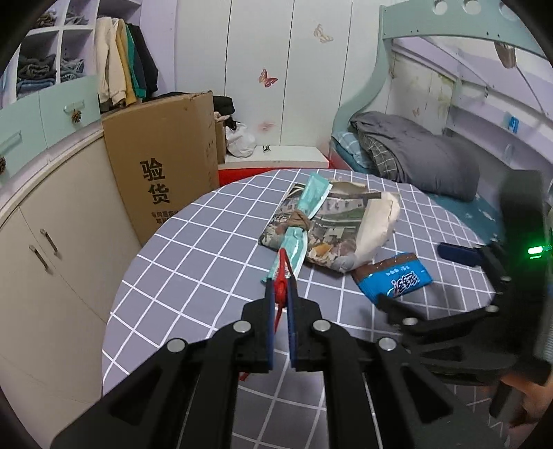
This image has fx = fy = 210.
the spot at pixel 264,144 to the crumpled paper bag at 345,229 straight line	1382 millimeters.
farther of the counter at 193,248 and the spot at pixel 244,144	The spot at pixel 244,144.
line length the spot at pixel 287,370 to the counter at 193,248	162 millimeters.
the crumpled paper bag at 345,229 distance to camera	212 millimeters.
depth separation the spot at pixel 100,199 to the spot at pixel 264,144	780 millimeters.
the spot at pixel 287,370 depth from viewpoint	137 millimeters.
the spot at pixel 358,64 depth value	1062 millimeters.
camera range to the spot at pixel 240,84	1132 millimeters.
